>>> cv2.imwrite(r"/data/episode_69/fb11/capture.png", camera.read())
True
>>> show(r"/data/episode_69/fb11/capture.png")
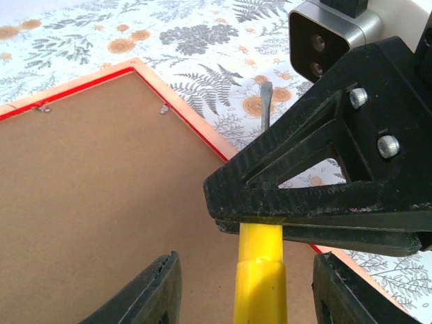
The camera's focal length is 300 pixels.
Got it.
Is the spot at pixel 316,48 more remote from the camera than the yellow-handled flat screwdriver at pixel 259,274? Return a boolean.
True
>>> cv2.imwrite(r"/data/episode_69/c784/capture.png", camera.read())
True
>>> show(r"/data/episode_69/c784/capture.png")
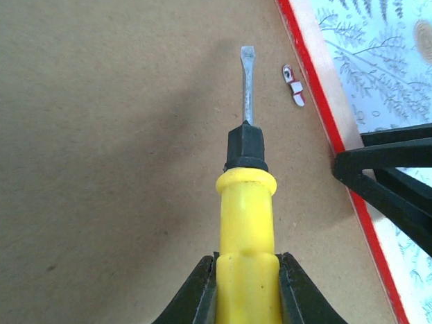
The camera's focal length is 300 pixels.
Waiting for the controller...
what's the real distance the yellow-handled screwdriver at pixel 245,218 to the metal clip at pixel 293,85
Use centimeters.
Roughly 10.2 centimetres.
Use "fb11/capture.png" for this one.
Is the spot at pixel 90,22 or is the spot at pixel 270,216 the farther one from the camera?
The spot at pixel 90,22.
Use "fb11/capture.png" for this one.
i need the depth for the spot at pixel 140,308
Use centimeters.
Roughly 6.4 centimetres.
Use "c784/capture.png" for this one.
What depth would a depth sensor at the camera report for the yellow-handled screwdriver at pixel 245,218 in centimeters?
Roughly 8.3 centimetres.
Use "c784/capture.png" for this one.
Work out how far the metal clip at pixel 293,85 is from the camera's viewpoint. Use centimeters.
Roughly 16.0 centimetres.
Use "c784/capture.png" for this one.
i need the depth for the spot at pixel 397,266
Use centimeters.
Roughly 18.2 centimetres.
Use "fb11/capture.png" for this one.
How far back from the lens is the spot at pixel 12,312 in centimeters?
Roughly 23.0 centimetres.
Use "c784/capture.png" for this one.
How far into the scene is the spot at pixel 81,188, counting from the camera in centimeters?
Roughly 11.3 centimetres.
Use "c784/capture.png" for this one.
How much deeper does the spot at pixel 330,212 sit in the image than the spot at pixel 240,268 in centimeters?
Roughly 8.7 centimetres.
